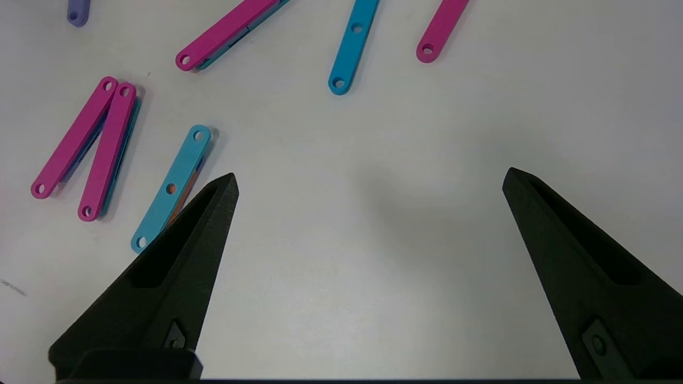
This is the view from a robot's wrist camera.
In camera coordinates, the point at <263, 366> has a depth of 26.3cm.
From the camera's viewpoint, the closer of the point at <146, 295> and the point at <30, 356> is the point at <146, 295>.
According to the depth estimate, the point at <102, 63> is 33.7cm from the camera.
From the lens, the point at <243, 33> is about 31.1cm away.
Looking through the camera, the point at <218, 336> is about 27.3cm away.
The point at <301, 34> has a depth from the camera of 30.4cm.
